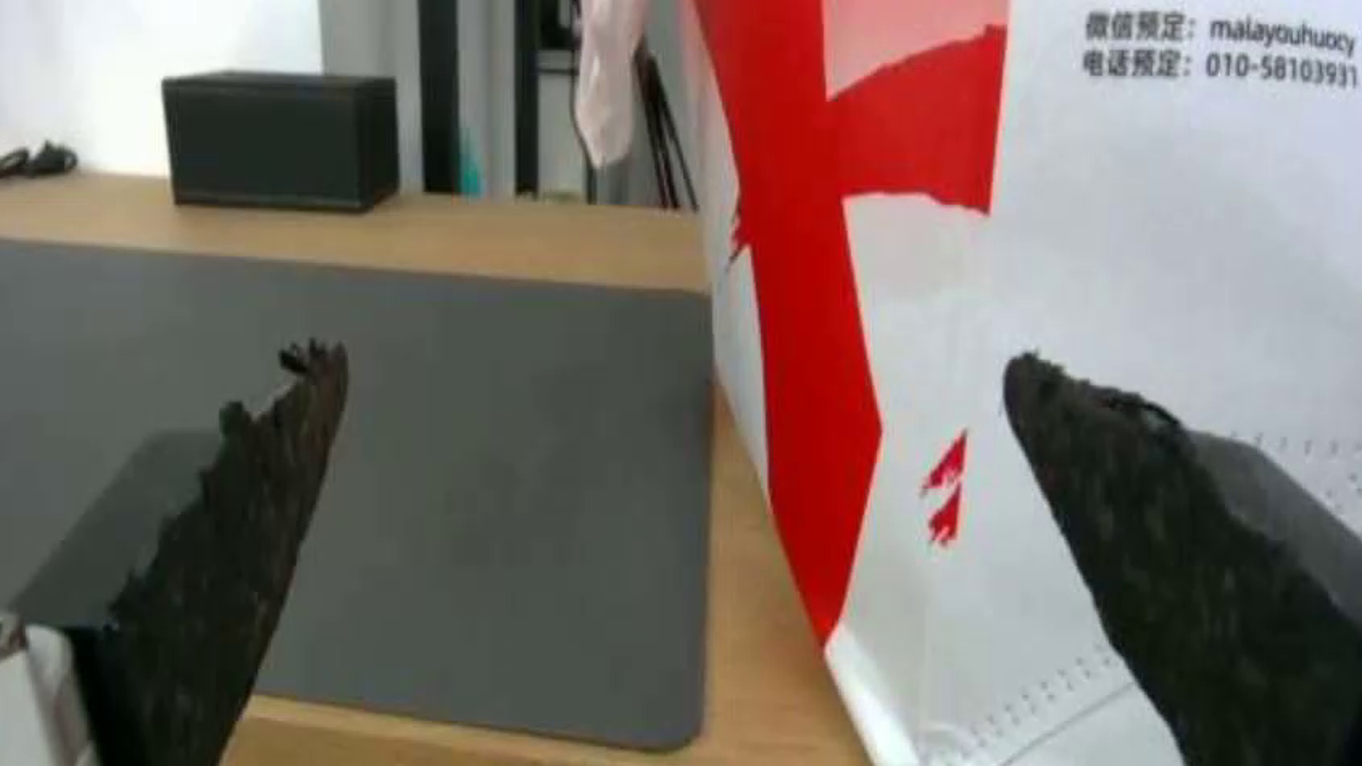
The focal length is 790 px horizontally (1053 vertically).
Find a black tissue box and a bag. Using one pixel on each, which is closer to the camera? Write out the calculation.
Black tissue box: at (260, 141), depth ≈ 79.2 cm
Bag: at (1033, 68), depth ≈ 18.7 cm
Compare the depths: 18.7 < 79.2
Closer to the camera: bag
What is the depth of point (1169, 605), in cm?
9.5
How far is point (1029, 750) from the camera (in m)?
0.234
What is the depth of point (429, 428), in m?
0.428
